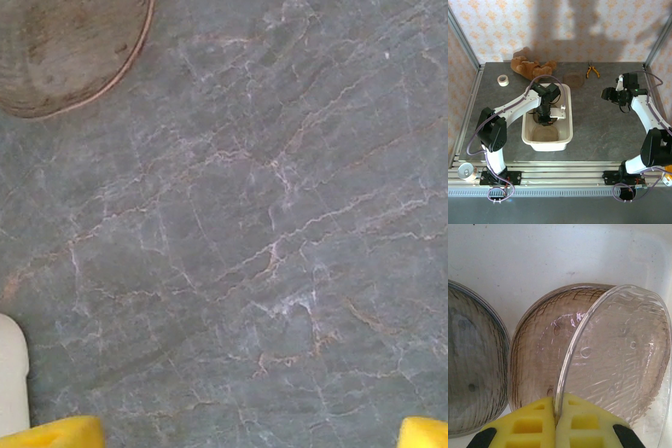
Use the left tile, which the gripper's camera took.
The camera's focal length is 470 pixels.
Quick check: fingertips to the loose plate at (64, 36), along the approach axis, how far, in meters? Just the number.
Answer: 0.283
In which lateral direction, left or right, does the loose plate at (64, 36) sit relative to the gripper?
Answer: left
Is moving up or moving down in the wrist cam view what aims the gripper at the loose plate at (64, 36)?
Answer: up
